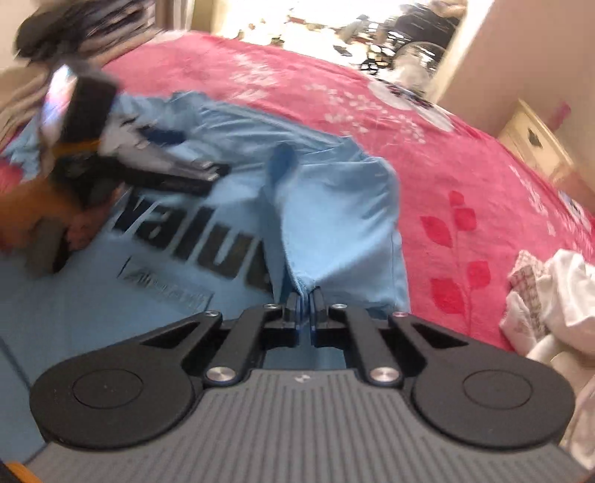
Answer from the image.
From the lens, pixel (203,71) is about 377 millimetres away.
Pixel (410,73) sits 1410 millimetres from the camera.
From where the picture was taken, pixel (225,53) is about 437 millimetres away.
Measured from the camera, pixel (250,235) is 227 millimetres away.
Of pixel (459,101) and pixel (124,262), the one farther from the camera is pixel (459,101).
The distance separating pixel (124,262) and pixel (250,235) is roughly 107 millimetres.
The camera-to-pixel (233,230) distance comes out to 226 millimetres.
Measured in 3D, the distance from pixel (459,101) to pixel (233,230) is 1498 millimetres.
